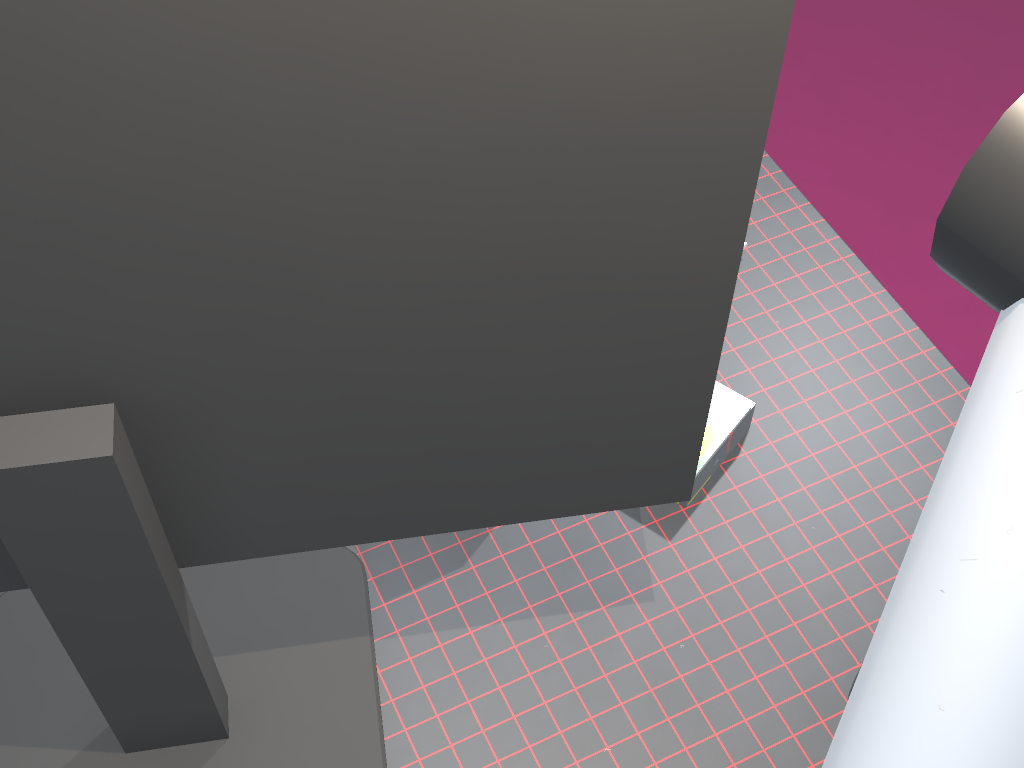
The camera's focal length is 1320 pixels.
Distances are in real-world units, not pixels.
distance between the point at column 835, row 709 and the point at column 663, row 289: 33.4 cm
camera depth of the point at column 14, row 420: 51.0 cm
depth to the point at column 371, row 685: 73.4 cm
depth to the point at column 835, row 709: 73.7 cm
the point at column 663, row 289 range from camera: 51.6 cm
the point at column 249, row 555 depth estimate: 62.1 cm
